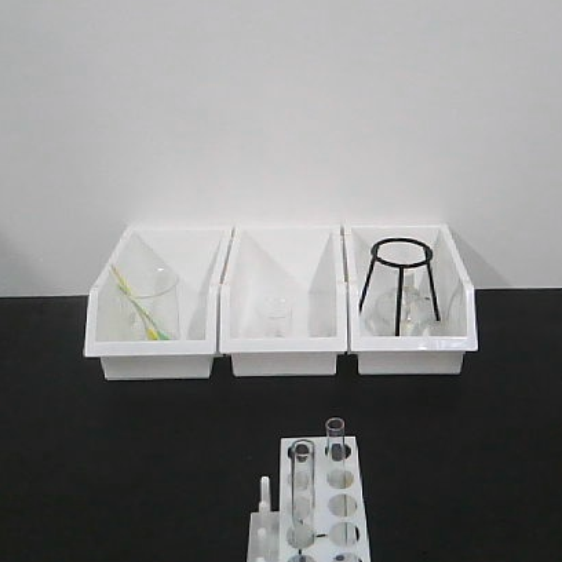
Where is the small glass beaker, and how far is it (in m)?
(273, 314), 0.957 m
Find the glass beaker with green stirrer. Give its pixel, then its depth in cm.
(154, 294), 100.4 cm
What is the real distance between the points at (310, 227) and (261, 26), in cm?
29.1
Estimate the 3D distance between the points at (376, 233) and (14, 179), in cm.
52.4
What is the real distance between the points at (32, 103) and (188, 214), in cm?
25.6
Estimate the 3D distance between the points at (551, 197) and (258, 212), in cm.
43.1
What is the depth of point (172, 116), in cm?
92.6
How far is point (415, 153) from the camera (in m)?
0.958
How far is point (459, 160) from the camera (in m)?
0.965
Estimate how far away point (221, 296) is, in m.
0.829
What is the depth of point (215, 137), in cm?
94.0
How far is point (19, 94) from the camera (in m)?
0.917
